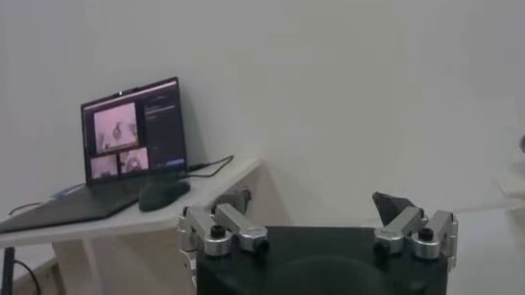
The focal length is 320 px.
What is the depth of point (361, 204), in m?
0.759
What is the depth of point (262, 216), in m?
0.841
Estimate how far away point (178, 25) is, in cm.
84.6
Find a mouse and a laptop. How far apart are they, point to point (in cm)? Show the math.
Mouse: pixel (163, 194), depth ~ 57.2 cm
Laptop: pixel (131, 129), depth ~ 88.3 cm
Gap across the image ~ 25.0 cm
Depth gap = 88.3 - 57.2 = 31.1 cm
Straight-line distance = sqrt(gap across the image**2 + depth gap**2) = sqrt(25.0**2 + 31.1**2) = 39.9 cm
